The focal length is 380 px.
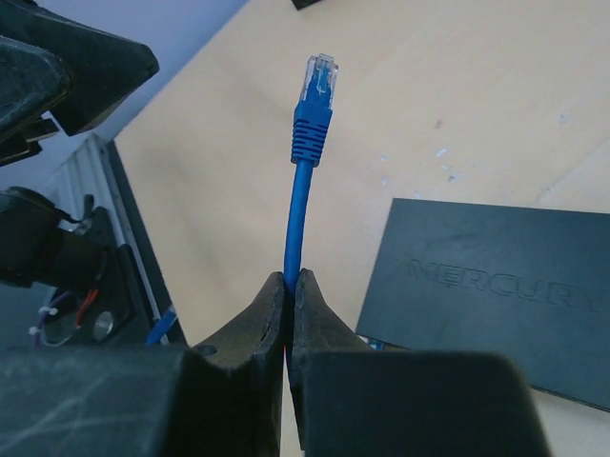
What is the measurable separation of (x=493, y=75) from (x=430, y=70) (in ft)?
0.178

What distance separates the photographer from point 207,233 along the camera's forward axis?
1.271 feet

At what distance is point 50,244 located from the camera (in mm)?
369

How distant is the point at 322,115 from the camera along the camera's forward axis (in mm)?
142

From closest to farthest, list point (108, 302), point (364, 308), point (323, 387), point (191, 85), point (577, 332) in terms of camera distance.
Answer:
1. point (323, 387)
2. point (577, 332)
3. point (364, 308)
4. point (108, 302)
5. point (191, 85)

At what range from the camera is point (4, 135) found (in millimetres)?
141

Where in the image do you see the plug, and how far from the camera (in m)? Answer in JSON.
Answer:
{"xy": [315, 80], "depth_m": 0.143}

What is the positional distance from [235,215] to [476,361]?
35.5 cm

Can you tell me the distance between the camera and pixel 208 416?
39 mm

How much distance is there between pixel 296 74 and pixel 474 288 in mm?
309

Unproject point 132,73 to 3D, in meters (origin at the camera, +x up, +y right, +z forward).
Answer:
(0.077, -0.086, 0.183)

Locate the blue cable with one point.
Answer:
[297, 200]

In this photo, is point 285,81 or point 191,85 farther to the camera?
point 191,85

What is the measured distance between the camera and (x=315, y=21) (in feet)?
1.459

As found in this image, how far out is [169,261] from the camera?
0.399m

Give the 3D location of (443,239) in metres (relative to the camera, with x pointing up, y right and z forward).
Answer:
(-0.005, 0.087, 0.239)

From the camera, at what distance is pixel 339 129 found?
354mm

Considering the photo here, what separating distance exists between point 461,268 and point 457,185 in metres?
0.075

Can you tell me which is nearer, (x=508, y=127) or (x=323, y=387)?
(x=323, y=387)
